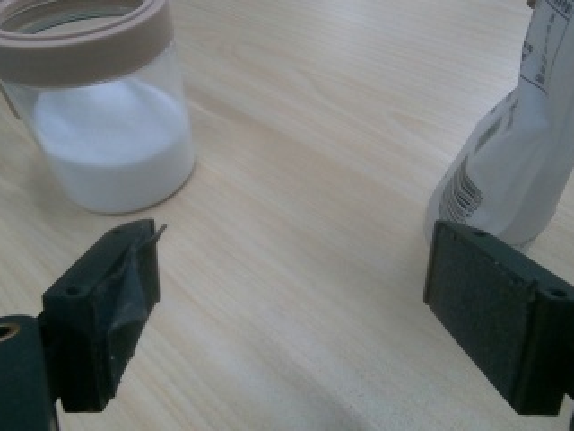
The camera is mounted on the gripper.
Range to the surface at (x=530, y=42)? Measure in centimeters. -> 12.6 centimeters.
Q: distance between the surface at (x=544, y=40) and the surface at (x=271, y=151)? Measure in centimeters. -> 15.0 centimeters.
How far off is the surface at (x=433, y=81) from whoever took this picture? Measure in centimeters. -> 29.8 centimeters.
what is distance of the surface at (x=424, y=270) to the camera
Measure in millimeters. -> 191 millimeters.
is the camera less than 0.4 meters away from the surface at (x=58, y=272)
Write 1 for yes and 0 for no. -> 1
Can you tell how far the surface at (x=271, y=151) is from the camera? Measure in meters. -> 0.243 meters.
